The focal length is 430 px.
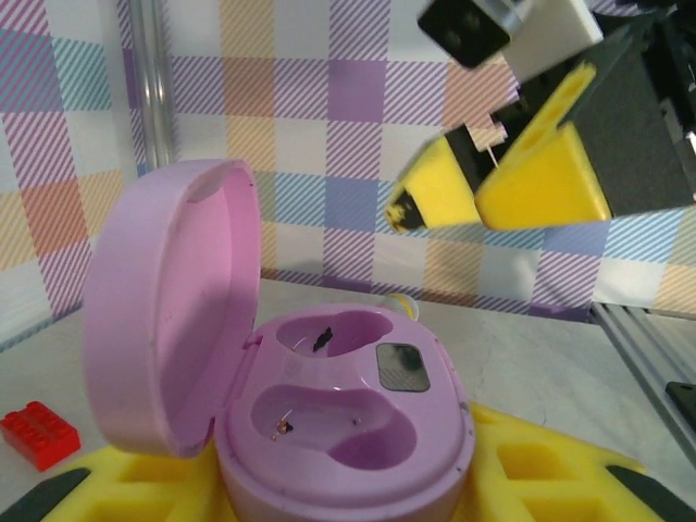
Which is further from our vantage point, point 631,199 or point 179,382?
point 631,199

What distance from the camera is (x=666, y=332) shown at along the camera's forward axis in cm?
58.4

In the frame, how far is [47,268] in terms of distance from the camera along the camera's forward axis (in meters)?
0.562

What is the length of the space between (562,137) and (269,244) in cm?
67.1

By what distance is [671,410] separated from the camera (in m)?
0.433

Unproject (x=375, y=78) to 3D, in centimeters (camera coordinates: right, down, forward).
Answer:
(5.1, -27.5, 63.7)

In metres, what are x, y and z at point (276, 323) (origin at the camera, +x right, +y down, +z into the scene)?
(-0.014, 0.013, 0.090)

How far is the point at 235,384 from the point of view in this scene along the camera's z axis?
72mm

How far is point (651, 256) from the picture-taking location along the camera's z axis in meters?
0.630

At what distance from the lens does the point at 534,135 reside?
0.489 feet

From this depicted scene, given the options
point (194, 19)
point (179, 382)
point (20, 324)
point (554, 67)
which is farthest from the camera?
point (194, 19)

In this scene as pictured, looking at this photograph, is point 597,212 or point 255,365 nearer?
point 255,365

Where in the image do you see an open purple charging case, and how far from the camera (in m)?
(343,436), 0.065 m

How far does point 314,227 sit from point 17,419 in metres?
0.487

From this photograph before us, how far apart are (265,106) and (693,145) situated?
63.0cm

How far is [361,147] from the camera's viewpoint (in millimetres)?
676

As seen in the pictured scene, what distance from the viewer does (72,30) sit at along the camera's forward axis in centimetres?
55.9

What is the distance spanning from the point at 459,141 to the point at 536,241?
47.1 centimetres
